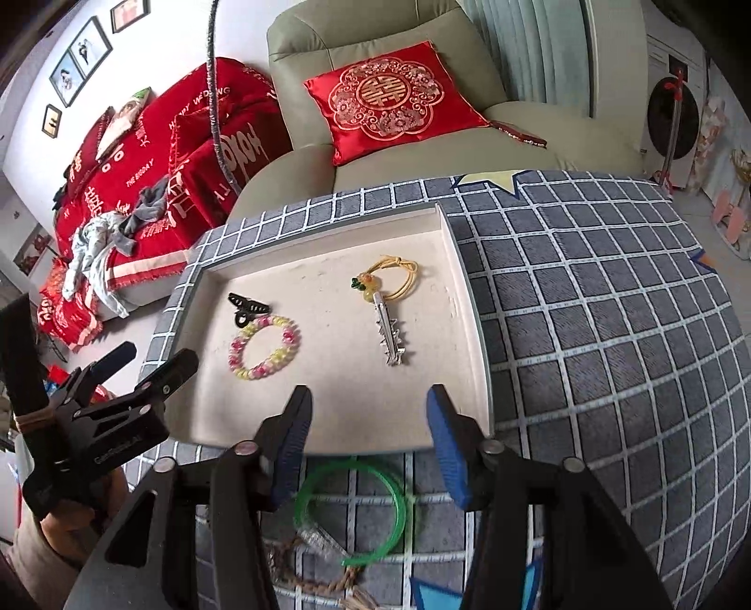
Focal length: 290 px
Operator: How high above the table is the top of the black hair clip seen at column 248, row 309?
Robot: approximately 2.6 cm
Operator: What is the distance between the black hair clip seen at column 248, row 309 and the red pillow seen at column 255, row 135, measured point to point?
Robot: approximately 101.1 cm
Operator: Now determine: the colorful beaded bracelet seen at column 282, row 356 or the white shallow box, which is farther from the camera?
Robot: the colorful beaded bracelet
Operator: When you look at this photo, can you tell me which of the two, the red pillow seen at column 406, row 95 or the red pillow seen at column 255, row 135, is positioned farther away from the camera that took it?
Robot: the red pillow seen at column 255, row 135
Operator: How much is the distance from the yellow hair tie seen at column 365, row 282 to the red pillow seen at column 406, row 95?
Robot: approximately 64.0 cm
